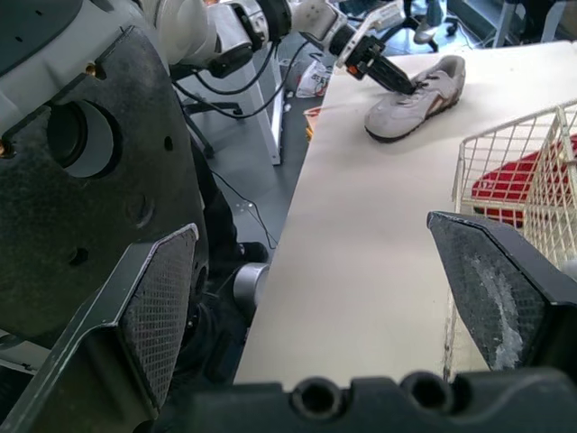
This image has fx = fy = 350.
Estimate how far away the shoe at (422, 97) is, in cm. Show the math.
Real span ≈ 15.9 cm
Edge pixels: (369, 132), (464, 71)
Span in the image = √((464 − 369)² + (132 − 71)²) = 113 px
Distance from the camera = focal length × real span ÷ span in the image = 350 × 15.9 ÷ 113 = 49.2 cm
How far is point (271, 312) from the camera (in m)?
0.36
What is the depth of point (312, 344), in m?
0.32
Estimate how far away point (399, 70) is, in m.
0.49
